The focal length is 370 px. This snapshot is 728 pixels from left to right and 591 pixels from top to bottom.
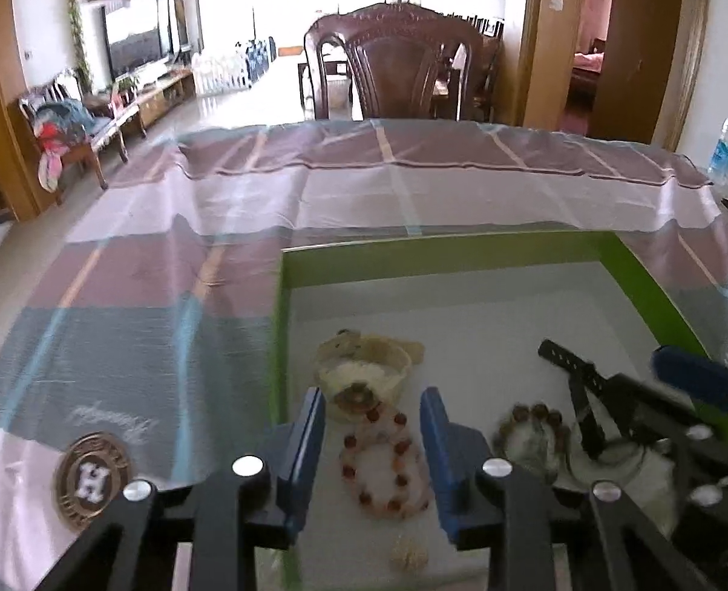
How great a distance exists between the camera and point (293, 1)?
13.263 ft

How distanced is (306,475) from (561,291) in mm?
302

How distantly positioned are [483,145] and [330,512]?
0.58 metres

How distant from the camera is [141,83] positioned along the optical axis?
3.02m

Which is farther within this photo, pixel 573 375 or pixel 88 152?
pixel 88 152

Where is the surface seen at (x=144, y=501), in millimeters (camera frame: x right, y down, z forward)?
(-48, 45, 62)

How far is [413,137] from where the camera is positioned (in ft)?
1.92

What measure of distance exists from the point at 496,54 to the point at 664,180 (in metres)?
2.10

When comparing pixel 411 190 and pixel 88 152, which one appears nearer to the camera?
pixel 411 190

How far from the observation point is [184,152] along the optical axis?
57.4cm

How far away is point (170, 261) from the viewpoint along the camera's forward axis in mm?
355

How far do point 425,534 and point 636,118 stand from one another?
3.31 m

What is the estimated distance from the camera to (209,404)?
9.11 inches

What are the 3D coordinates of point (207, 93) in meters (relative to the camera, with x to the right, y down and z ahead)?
(-1.980, -2.559, 3.915)

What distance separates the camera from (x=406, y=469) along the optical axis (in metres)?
0.21

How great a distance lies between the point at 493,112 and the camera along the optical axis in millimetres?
2301

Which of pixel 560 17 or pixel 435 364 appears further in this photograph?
pixel 560 17

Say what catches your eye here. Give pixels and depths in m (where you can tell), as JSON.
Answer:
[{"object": "water bottle", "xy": [727, 143]}, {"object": "cream watch", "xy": [365, 367], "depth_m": 0.218}, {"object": "green-rimmed tray", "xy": [430, 258], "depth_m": 0.268}, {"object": "small pale trinket", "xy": [410, 553], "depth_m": 0.168}, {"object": "green-brown bead bracelet", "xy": [531, 421]}, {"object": "red-and-white bead bracelet", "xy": [385, 473]}]
